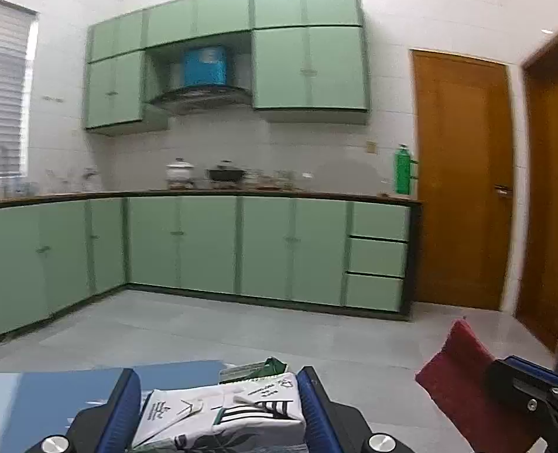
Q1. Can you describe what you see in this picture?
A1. A gripper holds a white packaged item in a tiled kitchen with a long counter, cupboards and a wooden door, while something dark red is at the right beside part of another gripper.

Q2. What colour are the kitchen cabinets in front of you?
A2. Light green.

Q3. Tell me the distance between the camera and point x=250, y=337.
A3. 6.0 feet

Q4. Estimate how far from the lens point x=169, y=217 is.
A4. 8.2 feet

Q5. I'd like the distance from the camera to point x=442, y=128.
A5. 8.3 feet

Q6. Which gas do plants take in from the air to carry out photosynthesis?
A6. Carbon dioxide.

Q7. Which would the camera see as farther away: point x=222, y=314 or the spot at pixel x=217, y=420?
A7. point x=222, y=314

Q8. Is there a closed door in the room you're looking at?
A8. Yes, there is.

